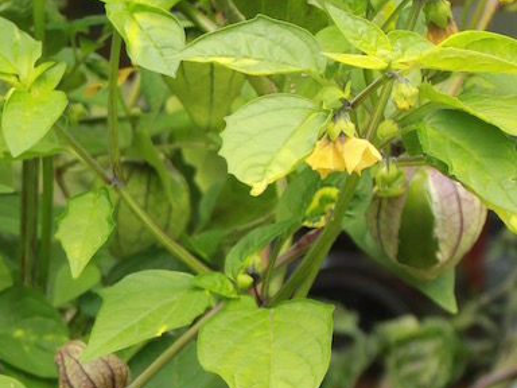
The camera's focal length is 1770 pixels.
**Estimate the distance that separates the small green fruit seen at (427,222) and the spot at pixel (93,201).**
13.7 cm

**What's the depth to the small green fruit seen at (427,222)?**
68.4 cm

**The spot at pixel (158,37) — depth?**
59.0 cm

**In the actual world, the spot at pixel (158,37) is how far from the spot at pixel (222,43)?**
3.5 cm

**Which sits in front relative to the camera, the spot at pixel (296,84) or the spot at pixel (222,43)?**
The spot at pixel (222,43)

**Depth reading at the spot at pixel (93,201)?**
63.6 cm

